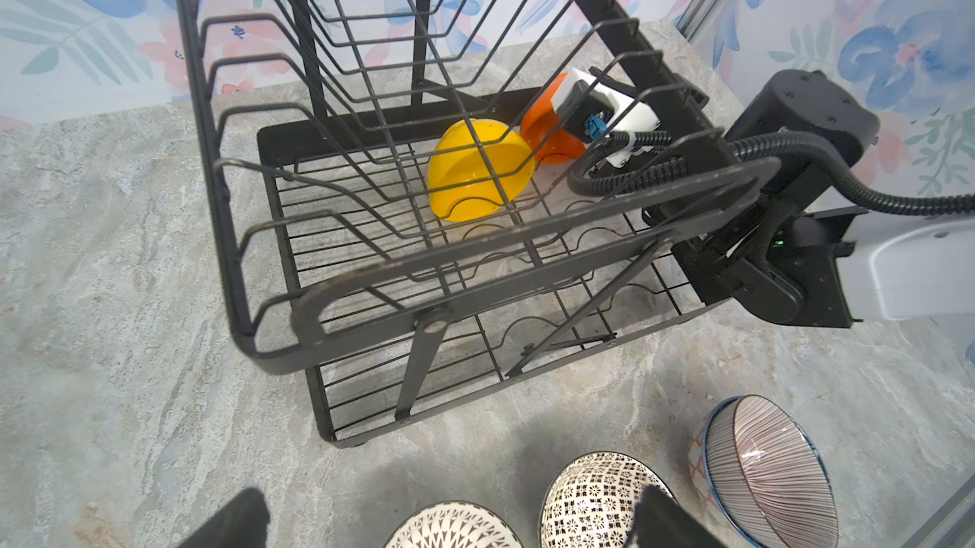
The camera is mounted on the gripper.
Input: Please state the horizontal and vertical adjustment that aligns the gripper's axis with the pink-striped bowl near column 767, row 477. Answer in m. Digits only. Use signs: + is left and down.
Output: [-0.292, 0.209]
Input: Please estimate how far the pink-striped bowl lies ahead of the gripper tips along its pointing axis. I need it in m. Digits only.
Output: 0.172
